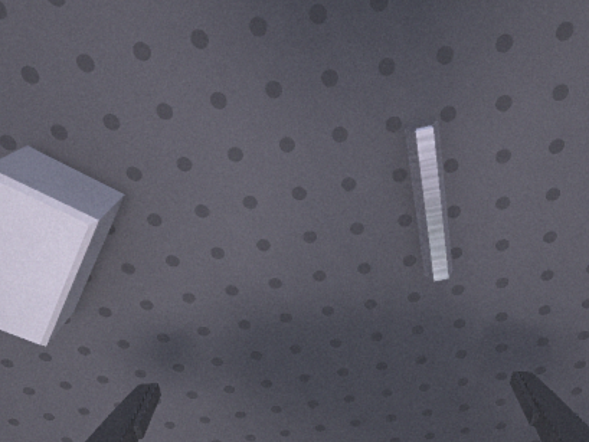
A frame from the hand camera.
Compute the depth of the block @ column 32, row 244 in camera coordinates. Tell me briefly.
Close to 118 mm.

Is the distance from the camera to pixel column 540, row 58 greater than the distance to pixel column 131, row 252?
nope

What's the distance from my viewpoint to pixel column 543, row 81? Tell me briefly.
Roughly 110 mm.

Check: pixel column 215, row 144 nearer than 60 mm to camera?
nope

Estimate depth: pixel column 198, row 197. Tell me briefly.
Close to 131 mm.

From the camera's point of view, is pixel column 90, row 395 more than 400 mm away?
nope

